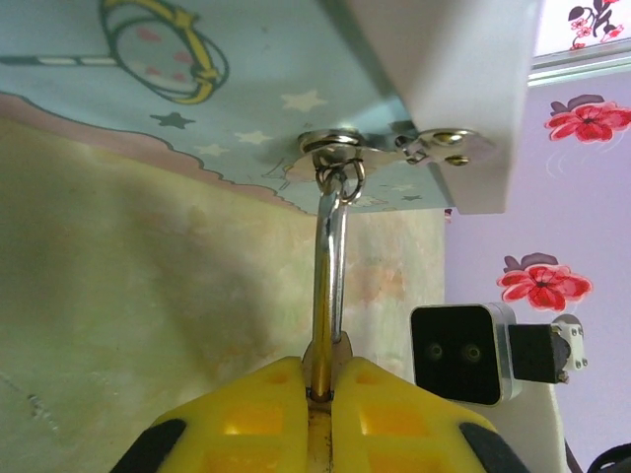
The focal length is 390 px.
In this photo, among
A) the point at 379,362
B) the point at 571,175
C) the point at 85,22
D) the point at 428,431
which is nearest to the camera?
the point at 85,22

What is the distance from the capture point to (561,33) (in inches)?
23.36

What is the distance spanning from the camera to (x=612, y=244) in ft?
1.81

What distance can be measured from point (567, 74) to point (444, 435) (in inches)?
29.88

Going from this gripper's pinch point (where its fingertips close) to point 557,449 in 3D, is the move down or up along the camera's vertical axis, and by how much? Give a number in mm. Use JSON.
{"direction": "down", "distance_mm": 55}

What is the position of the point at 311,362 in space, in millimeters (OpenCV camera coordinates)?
(-1, 26, 81)

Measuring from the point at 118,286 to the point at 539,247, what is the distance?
0.64m

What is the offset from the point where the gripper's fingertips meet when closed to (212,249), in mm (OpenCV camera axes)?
(-29, -26, 10)

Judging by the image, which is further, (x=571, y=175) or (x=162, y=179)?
(x=571, y=175)

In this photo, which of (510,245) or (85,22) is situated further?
(510,245)

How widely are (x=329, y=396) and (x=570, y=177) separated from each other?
2.188ft

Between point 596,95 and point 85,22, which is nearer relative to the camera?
point 85,22

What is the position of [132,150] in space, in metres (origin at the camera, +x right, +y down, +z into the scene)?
(-0.036, -0.017, 0.077)

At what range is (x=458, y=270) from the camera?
24.63 inches

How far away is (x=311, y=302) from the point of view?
160mm

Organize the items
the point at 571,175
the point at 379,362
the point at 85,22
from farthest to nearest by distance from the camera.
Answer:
the point at 571,175
the point at 379,362
the point at 85,22

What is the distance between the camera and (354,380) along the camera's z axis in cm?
8.0

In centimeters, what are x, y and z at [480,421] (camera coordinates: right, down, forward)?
(2.8, 3.1, 6.4)

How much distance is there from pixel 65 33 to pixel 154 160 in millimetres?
42

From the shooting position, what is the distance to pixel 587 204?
1.904 ft

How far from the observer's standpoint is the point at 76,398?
0.07m

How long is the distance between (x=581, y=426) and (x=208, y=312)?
60.3cm

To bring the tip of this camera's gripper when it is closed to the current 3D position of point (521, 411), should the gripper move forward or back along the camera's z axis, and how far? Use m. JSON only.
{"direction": "forward", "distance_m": 0.066}

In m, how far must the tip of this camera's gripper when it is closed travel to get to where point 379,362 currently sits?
0.16

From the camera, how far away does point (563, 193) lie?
0.60 metres

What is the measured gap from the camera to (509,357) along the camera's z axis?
0.16 metres

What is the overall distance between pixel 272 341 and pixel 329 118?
0.09 metres
